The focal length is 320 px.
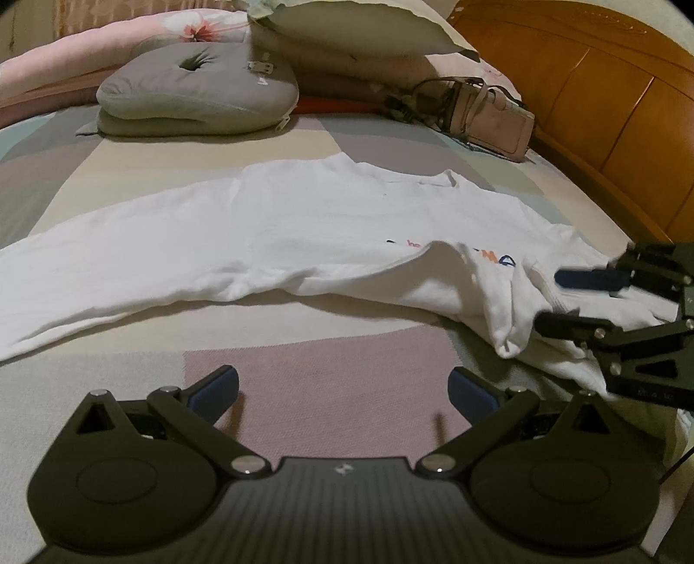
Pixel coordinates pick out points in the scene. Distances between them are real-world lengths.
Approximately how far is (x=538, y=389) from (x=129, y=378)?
26.4 centimetres

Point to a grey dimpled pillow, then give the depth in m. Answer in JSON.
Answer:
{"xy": [195, 91], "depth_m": 0.324}

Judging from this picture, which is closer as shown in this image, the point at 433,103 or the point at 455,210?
the point at 455,210

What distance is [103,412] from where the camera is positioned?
70mm

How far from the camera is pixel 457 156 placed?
0.511 metres

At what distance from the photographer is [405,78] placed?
60.9cm

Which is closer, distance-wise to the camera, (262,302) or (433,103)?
(262,302)

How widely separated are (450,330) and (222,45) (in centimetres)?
59.9

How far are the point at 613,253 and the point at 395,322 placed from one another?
0.515 m

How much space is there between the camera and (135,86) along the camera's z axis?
0.974ft

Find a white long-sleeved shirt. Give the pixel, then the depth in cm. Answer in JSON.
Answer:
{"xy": [260, 243], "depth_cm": 23.6}

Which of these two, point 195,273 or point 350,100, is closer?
point 195,273

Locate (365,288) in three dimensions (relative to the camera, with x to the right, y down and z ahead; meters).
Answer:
(0.014, -0.002, 0.206)

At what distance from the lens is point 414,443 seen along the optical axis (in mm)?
158

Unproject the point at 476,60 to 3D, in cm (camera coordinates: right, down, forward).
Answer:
(27.4, -48.0, 50.2)

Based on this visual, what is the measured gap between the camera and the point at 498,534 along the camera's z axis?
0.037m

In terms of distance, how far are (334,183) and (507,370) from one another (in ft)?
0.791

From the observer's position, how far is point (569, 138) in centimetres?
71.2

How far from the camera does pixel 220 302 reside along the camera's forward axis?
0.650 ft

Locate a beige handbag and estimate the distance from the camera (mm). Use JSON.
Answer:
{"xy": [490, 121], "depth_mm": 588}

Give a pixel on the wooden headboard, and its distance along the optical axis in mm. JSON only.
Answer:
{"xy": [585, 87], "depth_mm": 616}

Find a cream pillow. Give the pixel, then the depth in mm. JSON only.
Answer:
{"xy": [347, 26], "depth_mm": 412}
